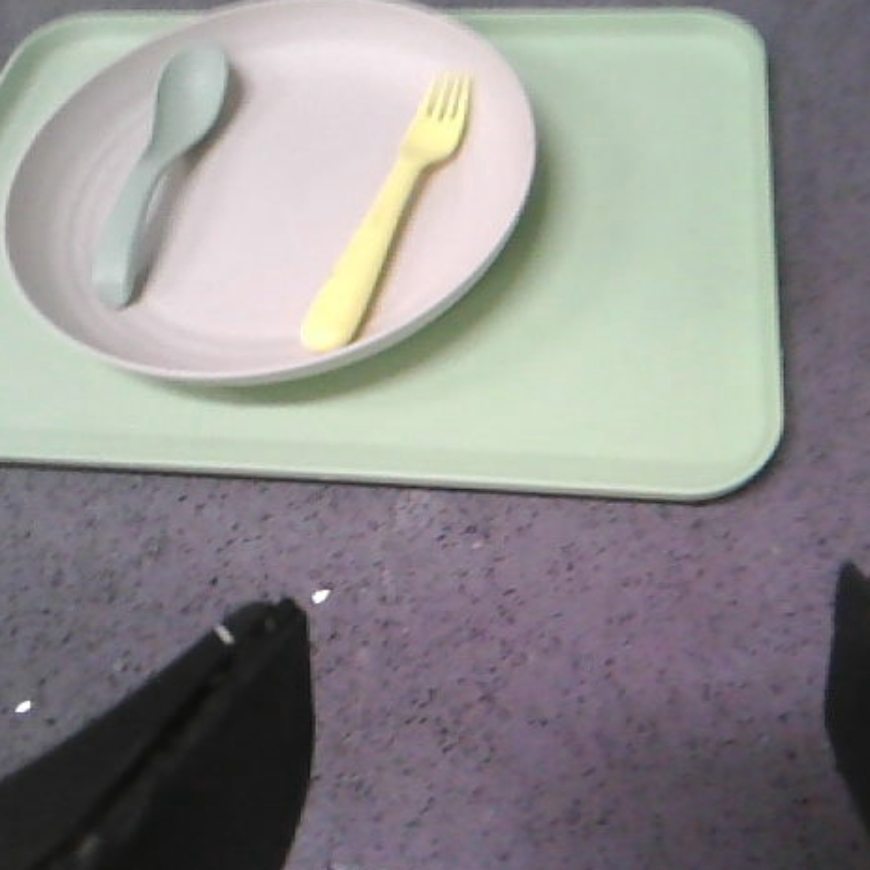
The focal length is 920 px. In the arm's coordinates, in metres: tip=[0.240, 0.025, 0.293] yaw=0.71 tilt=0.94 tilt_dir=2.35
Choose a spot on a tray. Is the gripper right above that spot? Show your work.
Tray: at (607, 365)
Spot straight below the gripper: (632, 864)
Gap right in the picture ~ 0.002 m
Gap up in the picture ~ 0.171 m
Picture right, in the arm's axes = (cos(yaw), sin(yaw)) = (cos(0.71), sin(0.71)) = (0.758, 0.652)
Picture up, in the arm's axes = (-sin(yaw), cos(yaw)) = (-0.652, 0.758)
Move = gap right * picture right + gap up * picture up = 0.002 * (0.758, 0.652) + 0.171 * (-0.652, 0.758) = (-0.110, 0.131) m
Target = tip + move = (0.240, 0.025) + (-0.110, 0.131) = (0.130, 0.156) m
Length of the move = sqrt((-0.110)**2 + 0.131**2) = 0.171 m
Lined up (within 0.02 m)? 0.171 >= 0.02, so no
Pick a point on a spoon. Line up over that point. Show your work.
Spoon: at (194, 81)
Spot straight below the gripper: (632, 864)
Gap right in the picture ~ -0.183 m
Gap up in the picture ~ 0.332 m
Picture right, in the arm's axes = (cos(yaw), sin(yaw)) = (cos(0.71), sin(0.71)) = (0.758, 0.652)
Picture up, in the arm's axes = (-sin(yaw), cos(yaw)) = (-0.652, 0.758)
Move = gap right * picture right + gap up * picture up = -0.183 * (0.758, 0.652) + 0.332 * (-0.652, 0.758) = (-0.355, 0.132) m
Target = tip + move = (0.240, 0.025) + (-0.355, 0.132) = (-0.115, 0.157) m
Length of the move = sqrt((-0.355)**2 + 0.132**2) = 0.379 m
Already lined up (within 0.02 m)? 0.379 >= 0.02, so no
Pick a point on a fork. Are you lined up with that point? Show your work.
Fork: at (431, 139)
Spot straight below the gripper: (632, 864)
Gap right in the picture ~ -0.073 m
Gap up in the picture ~ 0.296 m
Picture right, in the arm's axes = (cos(yaw), sin(yaw)) = (cos(0.71), sin(0.71)) = (0.758, 0.652)
Picture up, in the arm's axes = (-sin(yaw), cos(yaw)) = (-0.652, 0.758)
Move = gap right * picture right + gap up * picture up = -0.073 * (0.758, 0.652) + 0.296 * (-0.652, 0.758) = (-0.248, 0.177) m
Target = tip + move = (0.240, 0.025) + (-0.248, 0.177) = (-0.008, 0.202) m
Length of the move = sqrt((-0.248)**2 + 0.177**2) = 0.305 m
Lined up (within 0.02 m)? 0.305 >= 0.02, so no
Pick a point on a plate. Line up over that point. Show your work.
Plate: at (256, 218)
Spot straight below the gripper: (632, 864)
Gap right in the picture ~ -0.149 m
Gap up in the picture ~ 0.259 m
Picture right, in the arm's axes = (cos(yaw), sin(yaw)) = (cos(0.71), sin(0.71)) = (0.758, 0.652)
Picture up, in the arm's axes = (-sin(yaw), cos(yaw)) = (-0.652, 0.758)
Move = gap right * picture right + gap up * picture up = -0.149 * (0.758, 0.652) + 0.259 * (-0.652, 0.758) = (-0.282, 0.099) m
Target = tip + move = (0.240, 0.025) + (-0.282, 0.099) = (-0.042, 0.124) m
Length of the move = sqrt((-0.282)**2 + 0.099**2) = 0.299 m
Already lined up (within 0.02 m)? 0.299 >= 0.02, so no
